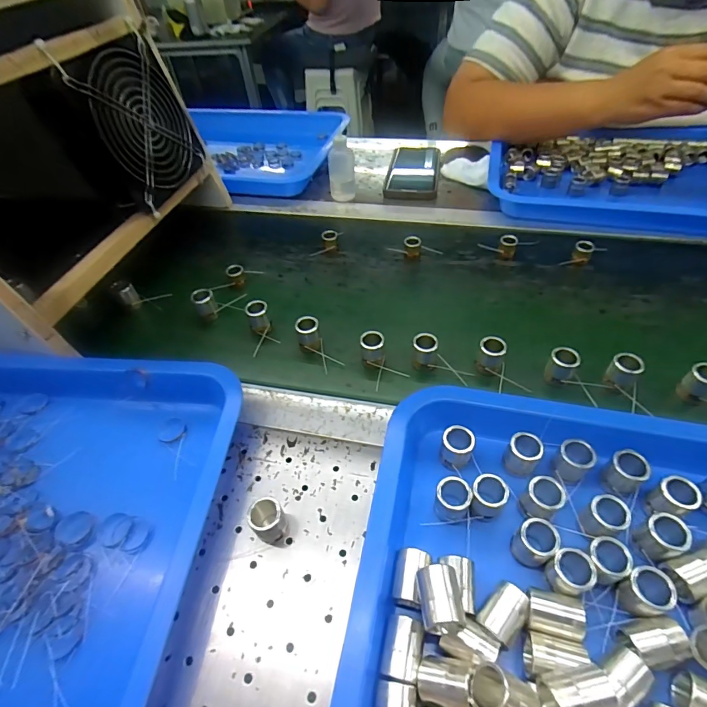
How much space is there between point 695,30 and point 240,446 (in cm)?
82.8

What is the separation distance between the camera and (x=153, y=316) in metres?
0.47

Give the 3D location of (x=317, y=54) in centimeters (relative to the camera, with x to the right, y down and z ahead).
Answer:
(-14.8, -122.1, 168.8)

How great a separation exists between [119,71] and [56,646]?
510mm

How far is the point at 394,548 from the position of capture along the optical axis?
0.27 metres

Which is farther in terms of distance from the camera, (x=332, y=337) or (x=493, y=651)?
(x=332, y=337)

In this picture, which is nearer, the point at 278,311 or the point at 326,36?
the point at 278,311

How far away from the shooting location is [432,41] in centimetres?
205.9

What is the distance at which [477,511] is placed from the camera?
0.29 meters

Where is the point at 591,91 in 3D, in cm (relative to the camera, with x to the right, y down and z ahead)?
(30.5, -33.6, 53.2)

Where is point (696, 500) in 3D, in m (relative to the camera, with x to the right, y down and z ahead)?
(0.221, 0.095, 0.267)

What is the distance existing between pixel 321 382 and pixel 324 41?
1.80 m

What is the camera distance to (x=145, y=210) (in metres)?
0.46

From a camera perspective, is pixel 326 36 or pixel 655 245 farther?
pixel 326 36

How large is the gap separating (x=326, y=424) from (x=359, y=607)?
148 millimetres

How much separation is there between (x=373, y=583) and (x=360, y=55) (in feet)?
6.80

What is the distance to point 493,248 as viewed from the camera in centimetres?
51.0

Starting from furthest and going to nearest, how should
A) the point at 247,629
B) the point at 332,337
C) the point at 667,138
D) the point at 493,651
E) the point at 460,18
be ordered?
the point at 460,18, the point at 667,138, the point at 332,337, the point at 247,629, the point at 493,651

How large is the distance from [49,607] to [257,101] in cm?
197.1

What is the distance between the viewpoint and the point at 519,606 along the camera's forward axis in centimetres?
24.4

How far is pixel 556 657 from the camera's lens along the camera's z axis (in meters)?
0.22

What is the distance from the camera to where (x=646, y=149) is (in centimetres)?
62.2

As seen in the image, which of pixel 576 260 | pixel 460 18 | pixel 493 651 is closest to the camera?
pixel 493 651
